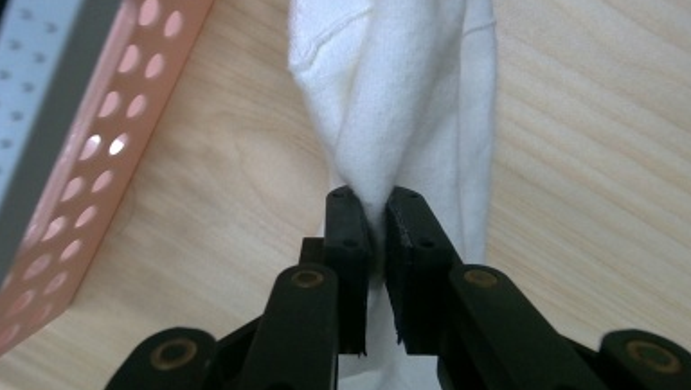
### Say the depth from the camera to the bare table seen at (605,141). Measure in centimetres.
around 15 cm

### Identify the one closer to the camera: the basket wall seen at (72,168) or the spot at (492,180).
the basket wall seen at (72,168)

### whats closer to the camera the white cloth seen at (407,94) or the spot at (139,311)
the white cloth seen at (407,94)

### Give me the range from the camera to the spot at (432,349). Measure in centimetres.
around 8 cm

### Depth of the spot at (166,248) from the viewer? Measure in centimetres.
around 16 cm

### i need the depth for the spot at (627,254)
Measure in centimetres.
around 15 cm

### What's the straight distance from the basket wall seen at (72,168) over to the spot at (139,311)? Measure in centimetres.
around 8 cm

